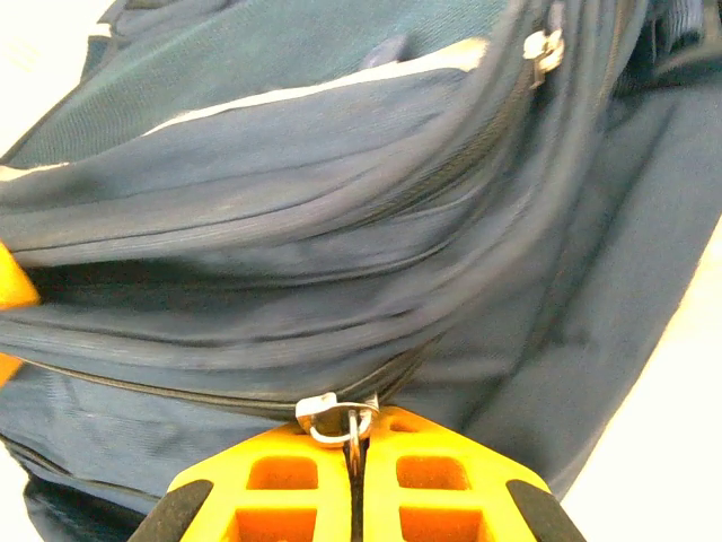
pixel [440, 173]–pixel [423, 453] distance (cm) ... 4.9
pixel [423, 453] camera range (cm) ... 7.2
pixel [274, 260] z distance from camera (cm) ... 8.6
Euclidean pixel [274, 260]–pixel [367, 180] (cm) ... 2.3
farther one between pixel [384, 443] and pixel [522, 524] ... pixel [384, 443]
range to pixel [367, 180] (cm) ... 8.0
